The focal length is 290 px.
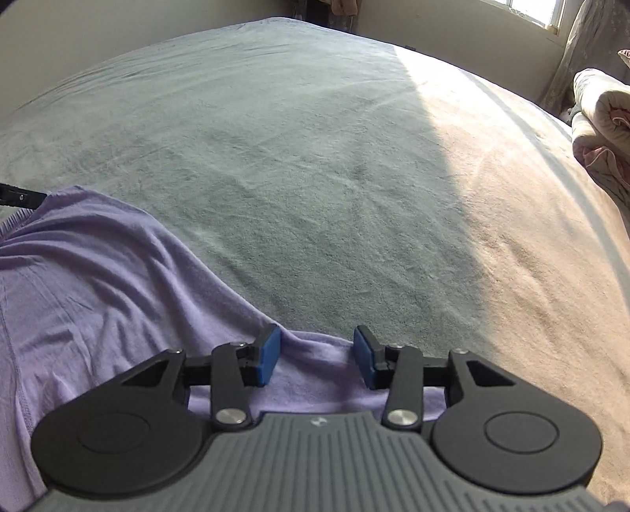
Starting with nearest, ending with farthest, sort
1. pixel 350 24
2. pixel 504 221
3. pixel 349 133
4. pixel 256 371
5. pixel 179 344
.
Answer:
pixel 256 371, pixel 179 344, pixel 504 221, pixel 349 133, pixel 350 24

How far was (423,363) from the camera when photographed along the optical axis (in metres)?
0.09

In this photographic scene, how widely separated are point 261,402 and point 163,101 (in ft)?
1.47

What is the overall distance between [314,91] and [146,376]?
1.503 ft

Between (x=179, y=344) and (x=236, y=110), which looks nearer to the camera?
(x=179, y=344)

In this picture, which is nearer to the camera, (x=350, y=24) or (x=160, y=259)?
(x=160, y=259)

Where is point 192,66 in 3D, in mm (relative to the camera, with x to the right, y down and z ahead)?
(-276, -434, 503)

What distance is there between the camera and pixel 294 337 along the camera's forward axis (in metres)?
0.15

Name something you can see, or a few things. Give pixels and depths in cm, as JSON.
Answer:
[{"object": "trousers", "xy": [91, 284], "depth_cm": 16.3}]

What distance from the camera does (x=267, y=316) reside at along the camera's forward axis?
16.3 centimetres

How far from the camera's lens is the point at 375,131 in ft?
1.09

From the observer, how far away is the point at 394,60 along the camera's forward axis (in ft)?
2.26

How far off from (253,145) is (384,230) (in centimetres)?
16.5

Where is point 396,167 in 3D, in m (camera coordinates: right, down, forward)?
(0.082, -0.097, 0.283)

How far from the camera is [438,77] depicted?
2.060ft

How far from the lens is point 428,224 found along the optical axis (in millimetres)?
232

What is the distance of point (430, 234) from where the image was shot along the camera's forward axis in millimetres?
224

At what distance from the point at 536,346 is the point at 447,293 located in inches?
3.40
